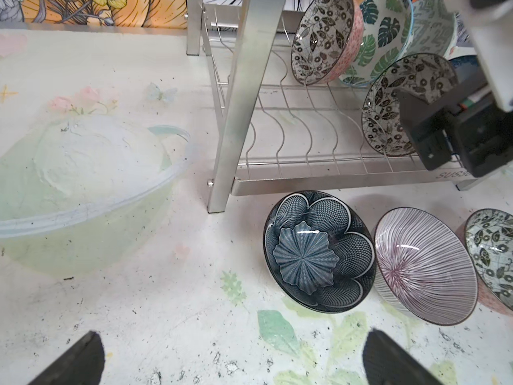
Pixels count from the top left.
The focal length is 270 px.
Along where the gripper points, the separation between its tips and the blue floral bowl at (319, 243) is 19cm.
Projected onto the approach axis, the distance from the fingertips to the dish rack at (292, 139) comes to 33cm.
Aligning the TCP with the blue floral bowl at (319, 243) requires a shift to the right.
